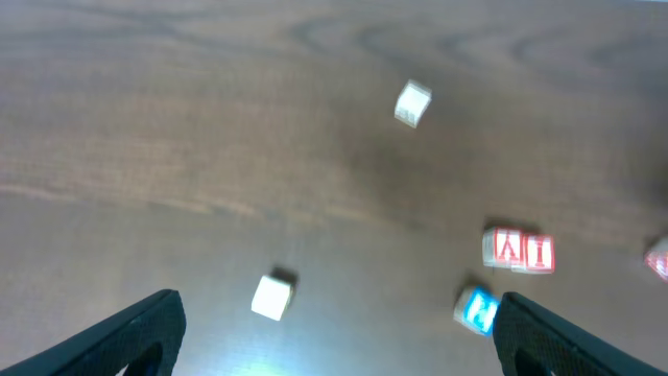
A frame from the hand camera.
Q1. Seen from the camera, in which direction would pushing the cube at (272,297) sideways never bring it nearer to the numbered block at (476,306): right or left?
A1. left

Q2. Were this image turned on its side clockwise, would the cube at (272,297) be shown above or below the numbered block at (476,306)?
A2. above

